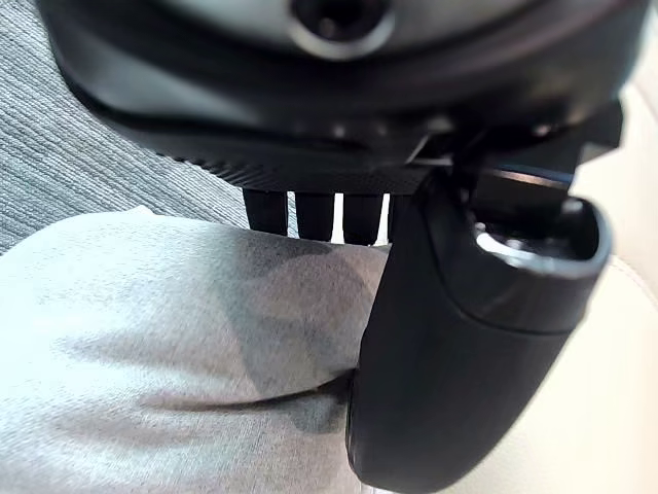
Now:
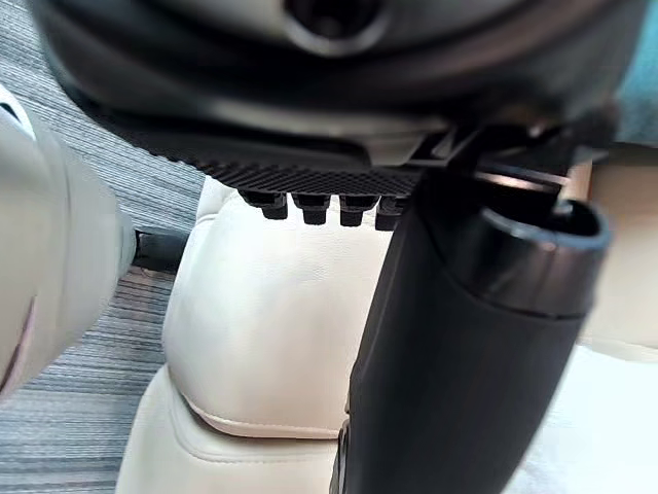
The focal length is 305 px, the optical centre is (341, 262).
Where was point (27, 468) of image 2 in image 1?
out of view
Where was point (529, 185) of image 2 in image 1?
moved
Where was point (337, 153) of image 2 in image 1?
on the gripper
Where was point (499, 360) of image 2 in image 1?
on the gripper
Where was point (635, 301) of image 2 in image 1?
out of view
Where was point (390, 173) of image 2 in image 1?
on the gripper
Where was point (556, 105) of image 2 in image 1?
on the gripper
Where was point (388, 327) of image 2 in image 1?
on the gripper
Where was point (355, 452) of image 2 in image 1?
on the gripper
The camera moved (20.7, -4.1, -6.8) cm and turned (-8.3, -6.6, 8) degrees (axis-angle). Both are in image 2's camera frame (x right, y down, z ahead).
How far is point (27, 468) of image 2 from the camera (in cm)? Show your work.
Match in image 1: out of view, so can't triangulate
Depth ≈ 43.5 cm
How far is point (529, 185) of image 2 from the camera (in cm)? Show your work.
Match in image 1: it moved, so can't triangulate
Depth ≈ 5.0 cm
